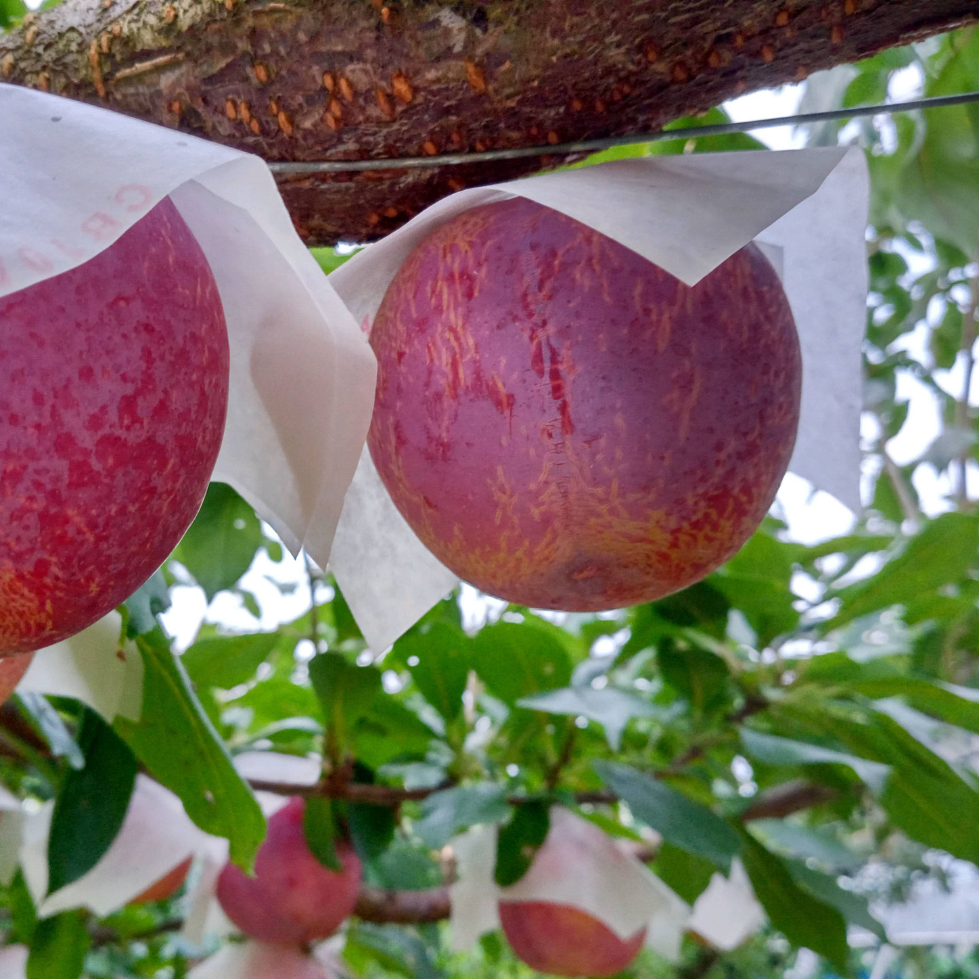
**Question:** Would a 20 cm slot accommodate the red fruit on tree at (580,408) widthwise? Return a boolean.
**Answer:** true

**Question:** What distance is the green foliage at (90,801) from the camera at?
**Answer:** 38.0 cm

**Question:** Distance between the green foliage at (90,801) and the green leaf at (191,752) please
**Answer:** 6.1 cm

